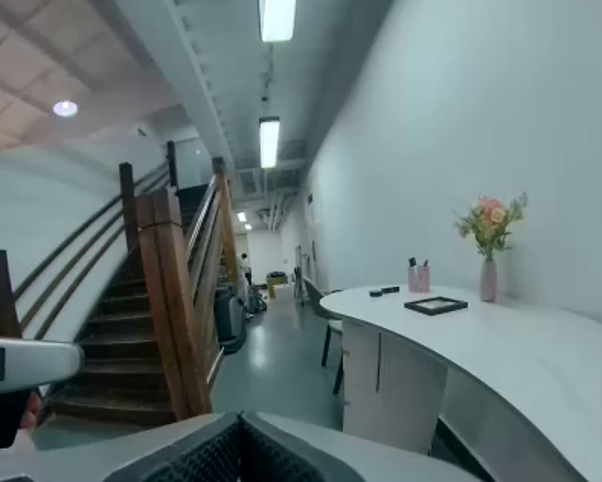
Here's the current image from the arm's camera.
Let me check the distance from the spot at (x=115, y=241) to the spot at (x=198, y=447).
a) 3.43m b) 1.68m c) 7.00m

a) 3.43m

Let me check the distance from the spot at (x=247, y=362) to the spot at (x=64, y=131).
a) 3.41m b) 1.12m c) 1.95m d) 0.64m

a) 3.41m

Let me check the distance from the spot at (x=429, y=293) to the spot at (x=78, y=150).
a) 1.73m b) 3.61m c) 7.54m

b) 3.61m

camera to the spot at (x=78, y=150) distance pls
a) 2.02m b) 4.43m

a) 2.02m

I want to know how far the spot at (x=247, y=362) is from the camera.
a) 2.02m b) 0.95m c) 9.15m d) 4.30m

a) 2.02m

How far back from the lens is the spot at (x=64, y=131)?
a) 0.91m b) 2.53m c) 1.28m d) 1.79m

d) 1.79m

